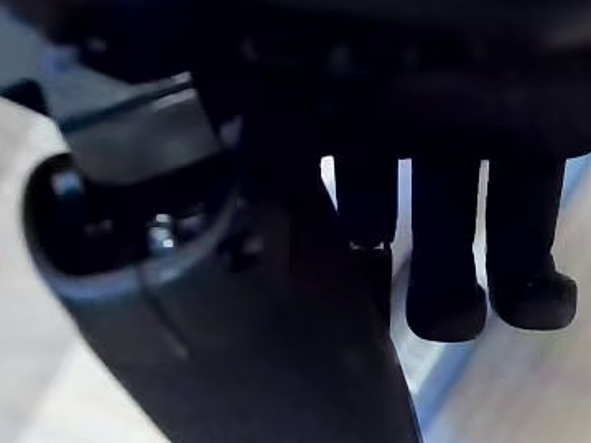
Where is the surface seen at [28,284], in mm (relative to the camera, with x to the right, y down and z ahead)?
(-191, 47, 400)

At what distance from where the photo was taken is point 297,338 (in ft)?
0.204

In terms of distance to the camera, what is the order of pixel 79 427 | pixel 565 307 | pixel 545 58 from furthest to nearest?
pixel 79 427, pixel 565 307, pixel 545 58

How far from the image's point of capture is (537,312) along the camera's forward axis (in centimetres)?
11.7

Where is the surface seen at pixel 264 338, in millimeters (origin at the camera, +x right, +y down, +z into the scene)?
(-4, 14, 61)

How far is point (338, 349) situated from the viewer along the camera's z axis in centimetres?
6.5

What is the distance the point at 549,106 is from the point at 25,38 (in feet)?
0.207

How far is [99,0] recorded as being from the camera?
5.1 centimetres

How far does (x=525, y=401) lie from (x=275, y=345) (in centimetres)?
13.0

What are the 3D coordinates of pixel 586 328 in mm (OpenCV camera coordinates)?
(94, 35, 147)

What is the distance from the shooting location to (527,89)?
58mm

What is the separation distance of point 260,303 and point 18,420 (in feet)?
1.372

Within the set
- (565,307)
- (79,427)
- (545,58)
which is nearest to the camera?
(545,58)

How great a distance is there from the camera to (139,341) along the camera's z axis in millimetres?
62

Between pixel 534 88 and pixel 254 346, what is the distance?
0.152 ft

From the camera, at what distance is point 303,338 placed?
63 mm

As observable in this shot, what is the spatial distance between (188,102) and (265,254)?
0.058ft

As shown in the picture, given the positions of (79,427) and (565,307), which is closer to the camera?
(565,307)

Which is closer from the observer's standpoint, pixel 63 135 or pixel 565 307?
pixel 63 135

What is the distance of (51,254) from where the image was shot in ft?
0.221

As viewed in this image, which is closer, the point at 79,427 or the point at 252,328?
the point at 252,328

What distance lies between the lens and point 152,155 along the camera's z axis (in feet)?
0.191

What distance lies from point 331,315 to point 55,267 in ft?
0.112
